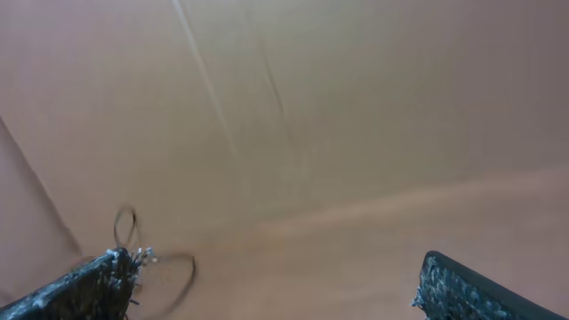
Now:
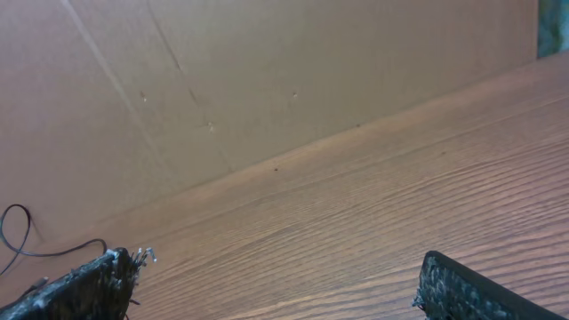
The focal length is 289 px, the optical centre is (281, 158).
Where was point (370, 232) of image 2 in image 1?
out of view
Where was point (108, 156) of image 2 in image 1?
[203, 179]
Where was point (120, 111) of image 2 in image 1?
[220, 140]
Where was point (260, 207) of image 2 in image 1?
[347, 260]
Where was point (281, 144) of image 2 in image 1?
[370, 189]
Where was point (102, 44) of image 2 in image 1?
[214, 80]
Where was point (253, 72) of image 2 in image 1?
[351, 115]
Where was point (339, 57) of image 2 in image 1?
[448, 107]
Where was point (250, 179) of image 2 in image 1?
[334, 222]
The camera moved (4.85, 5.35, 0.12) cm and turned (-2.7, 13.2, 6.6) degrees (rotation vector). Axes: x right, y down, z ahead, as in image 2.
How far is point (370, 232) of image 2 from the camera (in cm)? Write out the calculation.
In image 1: out of view, so can't triangulate
Depth ≈ 34.5 cm
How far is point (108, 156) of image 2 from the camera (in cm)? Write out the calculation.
In image 1: (203, 179)
Lens distortion: small
Corrected for the turn = (203, 179) rotated by (2.7, -13.2, -6.6) degrees = (128, 180)
Parallax in y = 180 − 156 = 24 px
Pixels from centre = 180 − 158 = 22 px
Depth = (focal length × move down − pixels from centre × move ahead) / parallax = (289 × 5.35 − 22 × 0.12) / 24 = (1546.15 − 2.64) / 24 = 1543.51 / 24 = 64.3 cm
